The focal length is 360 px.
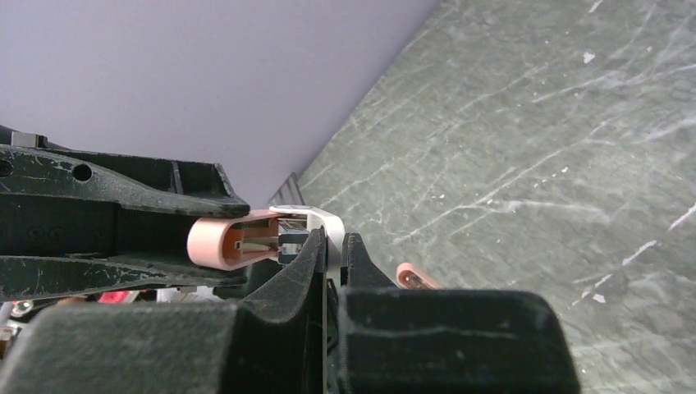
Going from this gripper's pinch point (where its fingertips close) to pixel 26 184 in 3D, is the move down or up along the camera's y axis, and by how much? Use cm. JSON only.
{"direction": "up", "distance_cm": 2.4}

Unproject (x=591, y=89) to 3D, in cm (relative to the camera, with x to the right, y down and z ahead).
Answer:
(24.9, -11.1, 37.1)

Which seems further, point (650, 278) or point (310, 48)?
point (310, 48)

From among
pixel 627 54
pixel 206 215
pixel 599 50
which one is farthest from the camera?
pixel 599 50

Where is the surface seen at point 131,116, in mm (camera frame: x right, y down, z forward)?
(-374, -131, 593)

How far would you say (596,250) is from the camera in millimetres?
312

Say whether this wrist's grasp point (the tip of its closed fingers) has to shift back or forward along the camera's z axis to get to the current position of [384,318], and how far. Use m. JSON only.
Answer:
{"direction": "back", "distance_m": 0.117}

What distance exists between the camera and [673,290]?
0.873 feet

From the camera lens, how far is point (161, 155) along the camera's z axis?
0.646m

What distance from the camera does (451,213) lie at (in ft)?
1.437

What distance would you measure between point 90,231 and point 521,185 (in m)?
0.379

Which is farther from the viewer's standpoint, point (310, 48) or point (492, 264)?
point (310, 48)

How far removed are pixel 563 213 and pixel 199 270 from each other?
0.332 m

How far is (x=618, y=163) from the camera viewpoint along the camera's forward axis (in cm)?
32.6

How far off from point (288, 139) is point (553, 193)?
0.500 metres

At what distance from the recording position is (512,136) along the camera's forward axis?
418 millimetres

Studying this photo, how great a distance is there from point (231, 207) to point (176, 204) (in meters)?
0.025

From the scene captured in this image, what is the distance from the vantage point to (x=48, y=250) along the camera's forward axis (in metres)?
0.170

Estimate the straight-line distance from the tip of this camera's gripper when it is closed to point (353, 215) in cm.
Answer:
42.4

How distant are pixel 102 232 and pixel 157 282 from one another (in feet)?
0.180

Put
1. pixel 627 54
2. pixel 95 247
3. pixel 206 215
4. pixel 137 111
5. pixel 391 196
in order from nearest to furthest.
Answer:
pixel 206 215
pixel 95 247
pixel 627 54
pixel 391 196
pixel 137 111

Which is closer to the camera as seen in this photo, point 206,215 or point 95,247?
point 206,215

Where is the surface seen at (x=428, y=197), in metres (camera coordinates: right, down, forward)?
(0.098, 0.003, 0.476)

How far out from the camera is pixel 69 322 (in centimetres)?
3.2

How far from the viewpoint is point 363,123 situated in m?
0.657

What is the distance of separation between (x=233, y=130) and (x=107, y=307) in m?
0.677

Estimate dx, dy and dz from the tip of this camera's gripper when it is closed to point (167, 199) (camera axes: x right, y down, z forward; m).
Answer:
(-0.074, -0.017, 0.001)
